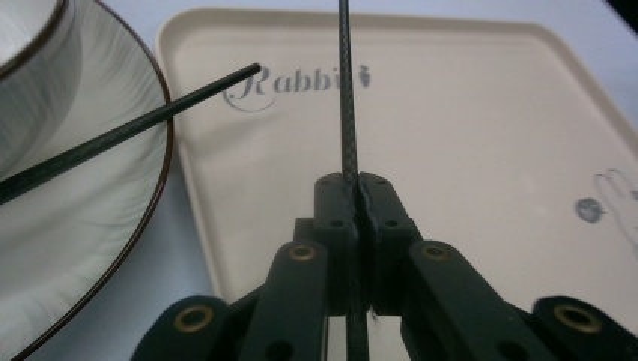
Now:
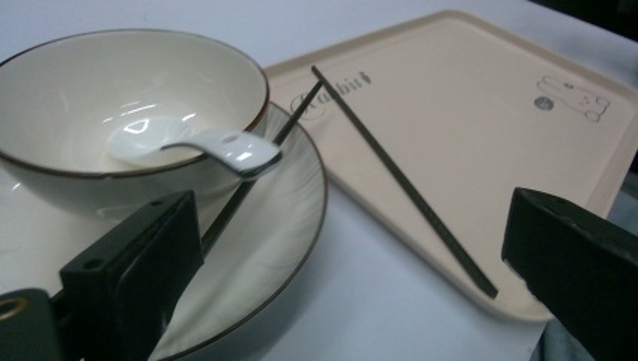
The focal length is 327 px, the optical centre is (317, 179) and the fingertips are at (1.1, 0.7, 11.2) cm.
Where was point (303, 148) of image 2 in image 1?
[155, 165]
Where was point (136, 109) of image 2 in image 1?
out of view
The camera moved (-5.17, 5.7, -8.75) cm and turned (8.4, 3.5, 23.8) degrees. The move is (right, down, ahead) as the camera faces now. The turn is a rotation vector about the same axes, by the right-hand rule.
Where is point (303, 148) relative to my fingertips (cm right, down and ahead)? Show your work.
Match in image 1: (155, 165)
Lens distortion: small
Without the rotation = (155, 165) rotated by (-8.4, -3.5, -23.8) degrees = (145, 287)
Shift in x = 145 − 303 = -158 px
Pixels from centre = 145 − 317 = -172 px
Depth = (focal length × move right − pixels from centre × move ahead) ÷ shift = (327 × (-5.17) − (-172) × (-8.75)) ÷ (-158) = (-1690.59 − 1505) ÷ (-158) = -3195.59 ÷ (-158) = 20.2 cm
Right of the camera = (x − centre x) × depth ÷ focal length = (303 − 317) × 20.2 ÷ 327 = -0.9 cm
Down from the camera = (y − centre y) × depth ÷ focal length = (148 − 179) × 20.2 ÷ 327 = -1.9 cm
From the fingertips = (right, down, depth) − fingertips = (-0.9, -1.9, 20.2) − (1.1, 0.7, 11.2) = (-2.0, -2.6, 9.0) cm
Would closing now pinch that exact spot? no
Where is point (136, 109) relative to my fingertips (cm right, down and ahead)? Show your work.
Match in image 1: out of view, so can't triangulate
Depth by eye ≈ 18.5 cm
Right of the camera ≈ -10.4 cm
Down from the camera ≈ -4.1 cm
From the fingertips = (right, down, depth) − fingertips = (-10.4, -4.1, 18.5) − (1.1, 0.7, 11.2) = (-11.5, -4.8, 7.3) cm
Would closing now pinch that exact spot? no
